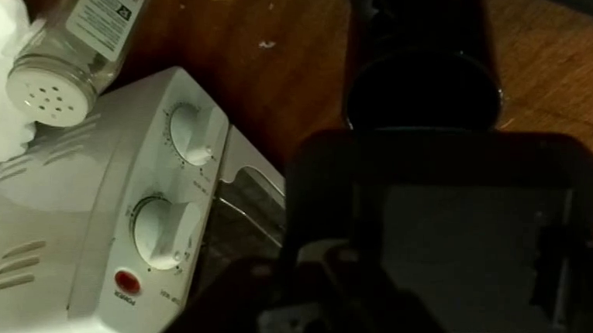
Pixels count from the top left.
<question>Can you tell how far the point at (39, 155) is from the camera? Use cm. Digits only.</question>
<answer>39.2</answer>
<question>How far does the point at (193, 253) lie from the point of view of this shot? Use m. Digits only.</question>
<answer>0.346</answer>
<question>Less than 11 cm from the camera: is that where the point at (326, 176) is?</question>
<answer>no</answer>
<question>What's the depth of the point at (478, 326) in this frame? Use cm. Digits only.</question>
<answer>15.7</answer>
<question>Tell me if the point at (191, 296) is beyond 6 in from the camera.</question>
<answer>yes</answer>
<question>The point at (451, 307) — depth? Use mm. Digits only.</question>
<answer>156</answer>
